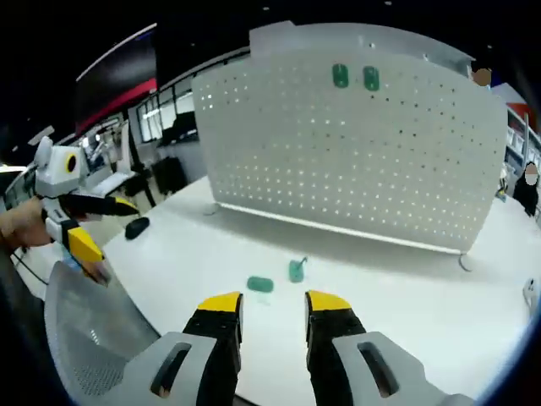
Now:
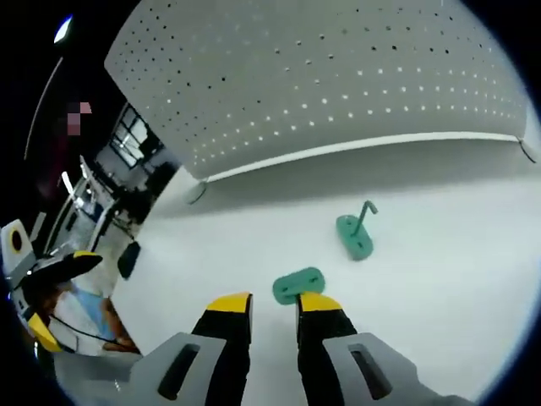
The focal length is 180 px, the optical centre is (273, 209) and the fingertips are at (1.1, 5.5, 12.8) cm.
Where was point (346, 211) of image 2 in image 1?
[297, 259]
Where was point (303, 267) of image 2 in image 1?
[264, 277]
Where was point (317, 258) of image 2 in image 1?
[272, 275]
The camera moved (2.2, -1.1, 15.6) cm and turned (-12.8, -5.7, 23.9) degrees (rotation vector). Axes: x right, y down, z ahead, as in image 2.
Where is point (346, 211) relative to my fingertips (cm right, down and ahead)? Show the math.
In image 1: (297, 259)
Lens distortion: too large to triangulate
Depth ≈ 16.8 cm
Right of the camera ≈ 7.2 cm
Down from the camera ≈ 0.2 cm
From the fingertips = (right, down, depth) − fingertips = (7.2, 0.2, 16.8) − (1.1, 5.5, 12.8) = (6.1, -5.3, 4.0) cm
Between the fingers? no
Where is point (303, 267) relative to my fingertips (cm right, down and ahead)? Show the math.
In image 1: (264, 277)
Lens distortion: too large to triangulate
Depth ≈ 15.4 cm
Right of the camera ≈ 2.6 cm
Down from the camera ≈ 5.2 cm
From the fingertips = (right, down, depth) − fingertips = (2.6, 5.2, 15.4) − (1.1, 5.5, 12.8) = (1.5, -0.3, 2.6) cm
Between the fingers? no
